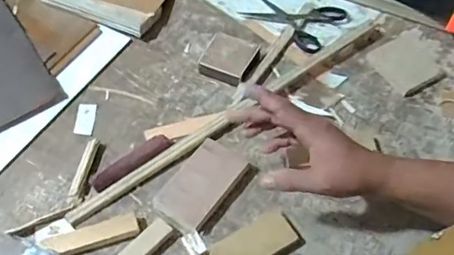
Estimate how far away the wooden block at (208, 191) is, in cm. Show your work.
Endpoints: (233, 149), (169, 224)
Actual size ≈ 11.2 cm
Apparent size = sqrt((233 - 169)^2 + (224 - 149)^2) = 99 px
Focal length ≈ 450 px
Distance = focal length * actual size / apparent size = 450 * 11.2 / 99 = 50.9 cm
